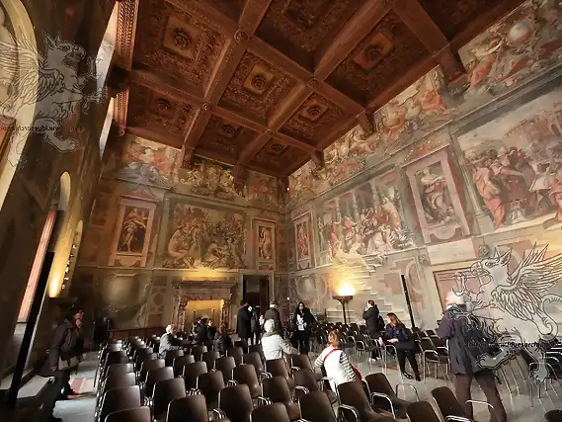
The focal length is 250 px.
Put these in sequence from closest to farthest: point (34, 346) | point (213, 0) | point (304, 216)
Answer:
point (34, 346) → point (213, 0) → point (304, 216)

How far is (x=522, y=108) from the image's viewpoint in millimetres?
6716

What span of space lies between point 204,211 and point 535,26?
1333cm

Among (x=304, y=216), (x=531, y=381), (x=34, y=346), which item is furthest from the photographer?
(x=304, y=216)

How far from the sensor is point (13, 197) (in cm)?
283

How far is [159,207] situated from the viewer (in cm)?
1200

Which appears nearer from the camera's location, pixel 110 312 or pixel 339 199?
pixel 110 312

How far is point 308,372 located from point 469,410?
6.76 feet

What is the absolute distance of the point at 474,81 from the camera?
789cm

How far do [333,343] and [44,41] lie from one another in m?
5.06

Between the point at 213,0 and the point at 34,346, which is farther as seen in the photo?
the point at 213,0

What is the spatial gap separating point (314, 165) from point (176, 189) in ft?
24.4

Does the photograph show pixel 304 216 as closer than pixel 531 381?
No

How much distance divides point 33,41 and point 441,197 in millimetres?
9619

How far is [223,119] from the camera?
39.1ft

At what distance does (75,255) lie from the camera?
28.6ft

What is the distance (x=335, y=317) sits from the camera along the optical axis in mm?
11017

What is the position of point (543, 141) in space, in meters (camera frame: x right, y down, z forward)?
(6.36, -1.67, 6.22)

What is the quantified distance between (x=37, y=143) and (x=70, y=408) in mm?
4054

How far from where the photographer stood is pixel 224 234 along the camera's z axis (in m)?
13.3

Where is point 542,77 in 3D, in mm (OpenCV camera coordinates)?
(6547, -3335, 6426)

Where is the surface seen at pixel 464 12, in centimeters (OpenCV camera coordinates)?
(558, -603, 778)

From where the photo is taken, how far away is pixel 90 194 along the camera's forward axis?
29.6ft
